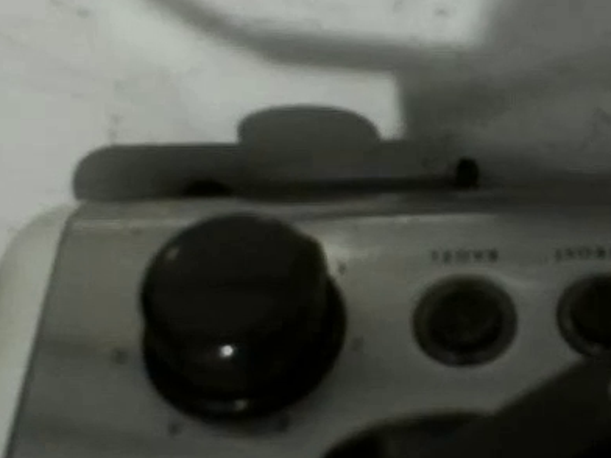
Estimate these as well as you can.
[request] Tell me how far into the scene the point at x=195, y=33 sits, measured from the camera. Measure in cm.
[reply] about 19.4cm
[request] the camera and the point at x=80, y=123 more than 12cm apart? Reply YES or NO.
[reply] YES
[request] Depth of the point at x=30, y=276 from the viewer (cm)?
[reply] about 19.9cm
[request] Say the depth of the point at x=368, y=254. Measure in cm.
[reply] about 19.2cm
